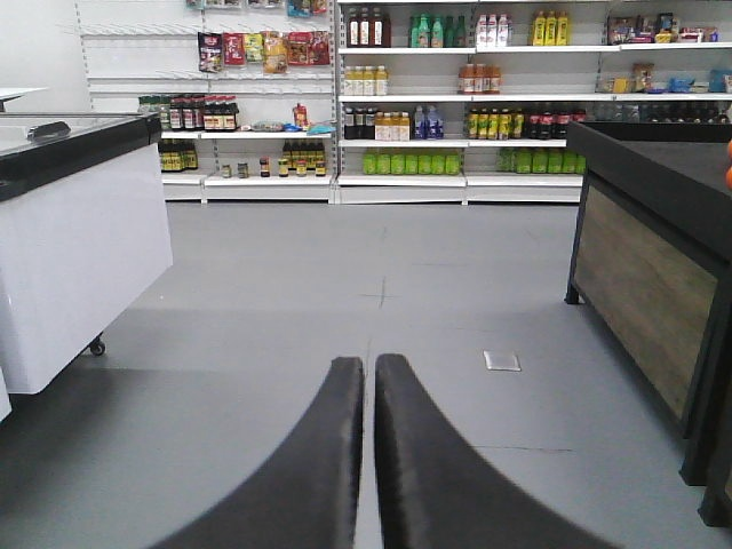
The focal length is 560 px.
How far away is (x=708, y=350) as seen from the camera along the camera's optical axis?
1.30 m

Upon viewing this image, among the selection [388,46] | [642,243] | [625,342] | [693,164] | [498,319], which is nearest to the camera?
[693,164]

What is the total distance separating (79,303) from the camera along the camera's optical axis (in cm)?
139.5

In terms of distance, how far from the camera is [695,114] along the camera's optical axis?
12.371 feet

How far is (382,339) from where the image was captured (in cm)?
211.0

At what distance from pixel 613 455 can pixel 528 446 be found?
217mm

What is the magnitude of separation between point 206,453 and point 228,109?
9.410 ft

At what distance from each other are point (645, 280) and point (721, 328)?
0.41 metres

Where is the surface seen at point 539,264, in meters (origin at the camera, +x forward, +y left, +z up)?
(2.824, -0.880, -0.043)

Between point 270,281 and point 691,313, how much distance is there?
174.2 cm

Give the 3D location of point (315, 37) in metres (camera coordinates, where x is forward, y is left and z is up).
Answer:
(3.909, 0.326, 1.508)

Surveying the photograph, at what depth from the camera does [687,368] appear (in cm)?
142.3

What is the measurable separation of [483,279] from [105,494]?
1787 mm

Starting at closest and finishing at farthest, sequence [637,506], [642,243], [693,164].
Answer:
[637,506] < [693,164] < [642,243]

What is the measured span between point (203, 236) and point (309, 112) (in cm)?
136.1

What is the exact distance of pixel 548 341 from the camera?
82.40 inches

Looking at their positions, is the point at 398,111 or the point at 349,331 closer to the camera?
the point at 349,331

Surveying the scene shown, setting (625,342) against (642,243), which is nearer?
(642,243)

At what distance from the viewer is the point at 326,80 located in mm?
4024

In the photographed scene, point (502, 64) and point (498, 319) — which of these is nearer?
point (498, 319)

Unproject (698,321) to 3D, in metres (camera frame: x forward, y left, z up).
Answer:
(1.371, -0.808, -0.159)

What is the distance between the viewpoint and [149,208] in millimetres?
1767

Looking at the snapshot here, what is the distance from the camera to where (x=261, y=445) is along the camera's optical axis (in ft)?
5.10
